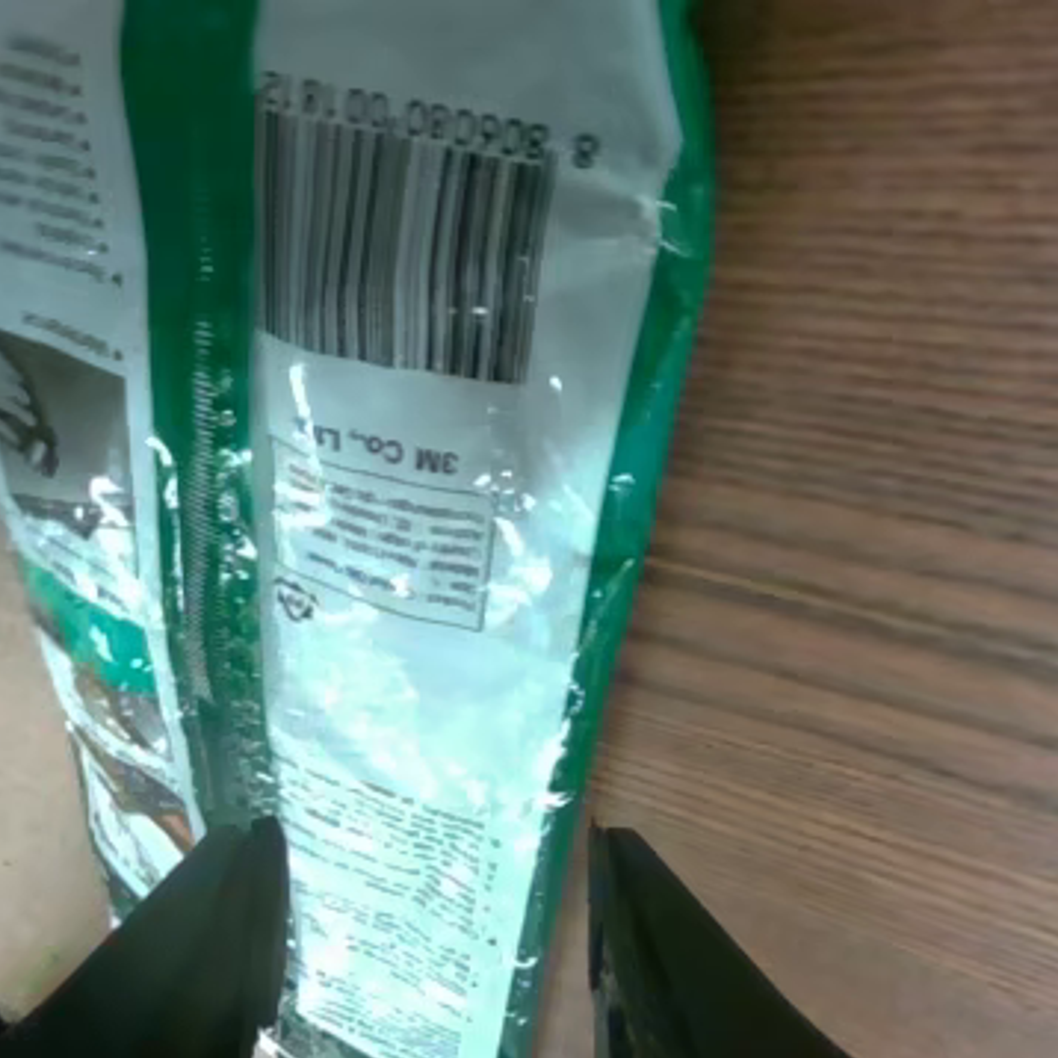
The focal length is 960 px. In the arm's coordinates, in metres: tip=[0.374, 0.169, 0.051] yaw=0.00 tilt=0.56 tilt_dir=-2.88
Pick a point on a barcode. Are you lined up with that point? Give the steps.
Barcode: at (397, 220)
Where the gripper would land: (600, 618)
Error right in the image ≈ -0.027 m
Error up in the image ≈ 0.052 m
Image right, in the arm's axes = (cos(yaw), sin(yaw)) = (cos(0.00), sin(0.00)) = (1.000, 0.000)
Image up, in the arm's axes = (-sin(yaw), cos(yaw)) = (0.000, 1.000)
Move = error right · image right + error up · image up = -0.027 · (1.000, 0.000) + 0.052 · (0.000, 1.000) = (-0.027, 0.052) m
Target = tip + move = (0.374, 0.169) + (-0.027, 0.052) = (0.347, 0.221) m
Distance to move = √((-0.027)² + 0.052²) = 0.059 m
Lined up (within 0.02 m)? 0.059 ≥ 0.02, so no
